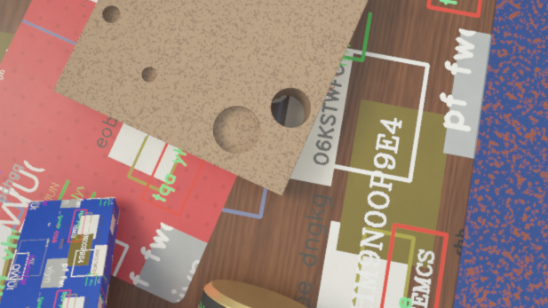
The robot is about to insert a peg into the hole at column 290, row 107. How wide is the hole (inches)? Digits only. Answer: 1.2
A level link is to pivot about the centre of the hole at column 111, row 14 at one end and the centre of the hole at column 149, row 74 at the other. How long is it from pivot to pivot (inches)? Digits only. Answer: 2.1
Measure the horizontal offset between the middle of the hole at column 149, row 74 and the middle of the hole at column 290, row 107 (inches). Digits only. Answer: 4.2
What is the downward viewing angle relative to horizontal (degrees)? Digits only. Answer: 86
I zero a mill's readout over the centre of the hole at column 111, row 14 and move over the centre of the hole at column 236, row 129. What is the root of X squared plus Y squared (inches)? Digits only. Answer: 5.0
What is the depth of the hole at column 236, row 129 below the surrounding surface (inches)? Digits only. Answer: 0.3
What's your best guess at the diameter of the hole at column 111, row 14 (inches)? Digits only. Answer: 0.5
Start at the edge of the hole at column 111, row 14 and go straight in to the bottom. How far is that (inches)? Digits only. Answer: 0.3
